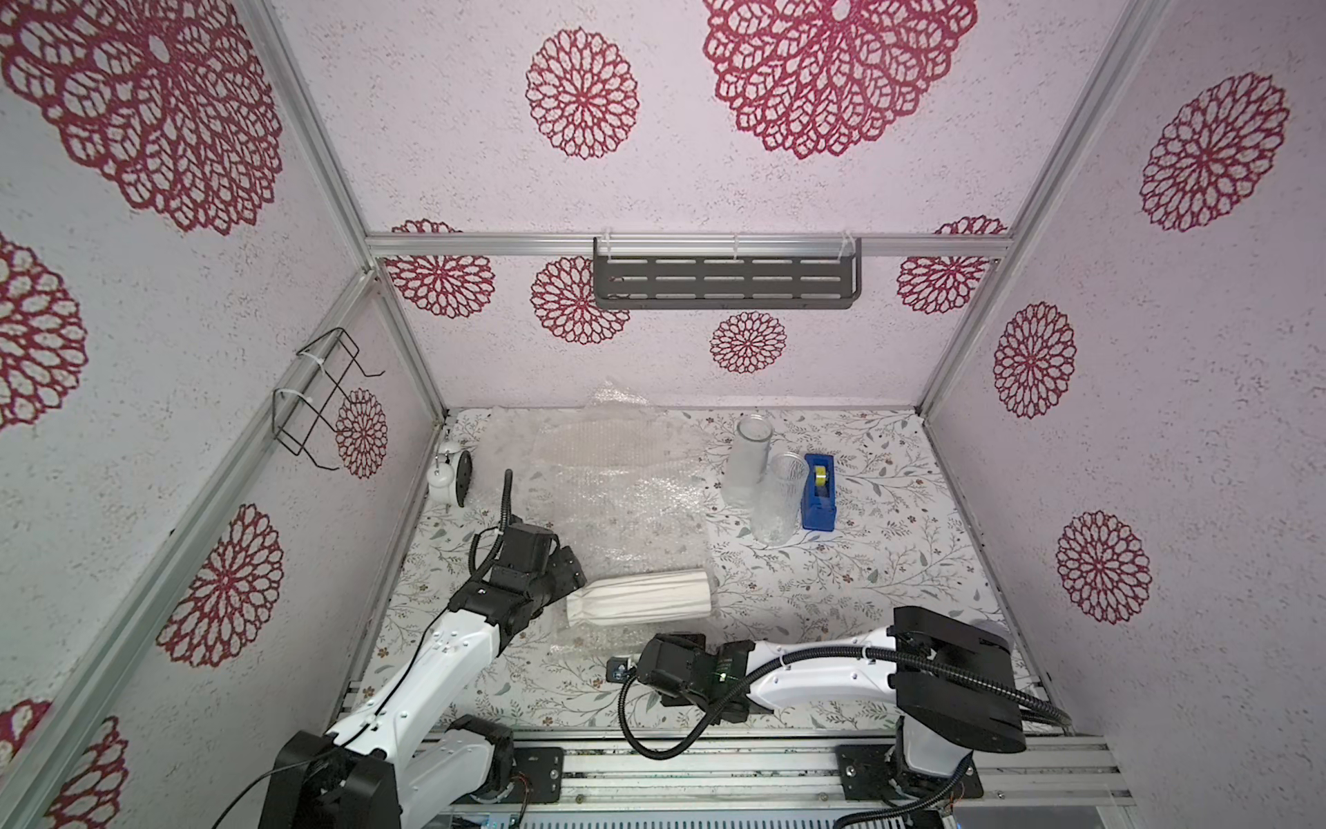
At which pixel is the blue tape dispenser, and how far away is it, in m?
(818, 509), 0.981 m
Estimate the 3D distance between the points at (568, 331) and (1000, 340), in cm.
88.6
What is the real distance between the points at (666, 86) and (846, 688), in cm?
85.0
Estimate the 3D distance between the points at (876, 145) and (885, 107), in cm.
5.3
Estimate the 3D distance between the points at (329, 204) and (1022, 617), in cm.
143.7
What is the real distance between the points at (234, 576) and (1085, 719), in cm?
127.9
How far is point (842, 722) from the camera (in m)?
0.81
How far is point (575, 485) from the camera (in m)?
1.05
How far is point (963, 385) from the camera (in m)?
1.16
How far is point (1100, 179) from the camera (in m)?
0.79
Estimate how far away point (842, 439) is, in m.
1.19
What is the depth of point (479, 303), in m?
1.05
